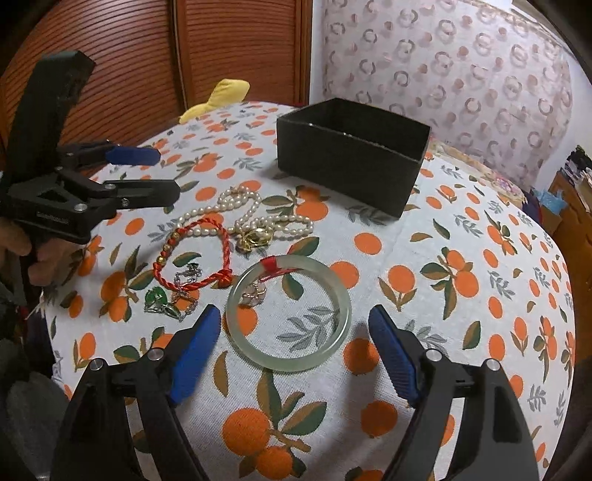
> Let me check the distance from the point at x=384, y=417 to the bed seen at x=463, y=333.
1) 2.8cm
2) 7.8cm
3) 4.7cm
2
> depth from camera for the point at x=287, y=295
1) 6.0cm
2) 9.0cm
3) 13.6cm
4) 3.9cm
3
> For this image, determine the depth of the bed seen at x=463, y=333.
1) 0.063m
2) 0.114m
2
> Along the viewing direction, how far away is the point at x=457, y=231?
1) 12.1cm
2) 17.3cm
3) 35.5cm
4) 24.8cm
2
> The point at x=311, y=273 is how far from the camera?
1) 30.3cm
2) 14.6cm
2
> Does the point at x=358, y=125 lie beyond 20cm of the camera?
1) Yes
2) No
1
